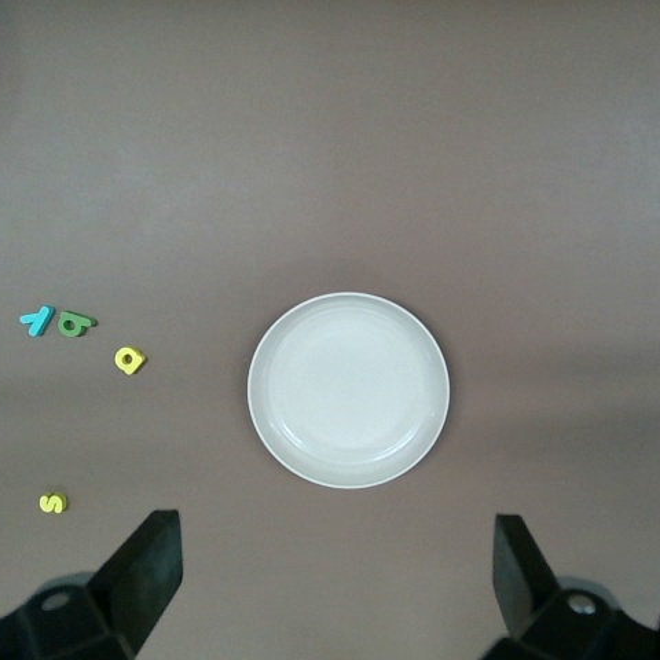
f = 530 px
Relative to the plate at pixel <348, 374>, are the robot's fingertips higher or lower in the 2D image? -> lower
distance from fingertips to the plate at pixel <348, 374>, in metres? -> around 0.377 m
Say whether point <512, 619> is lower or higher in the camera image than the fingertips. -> lower
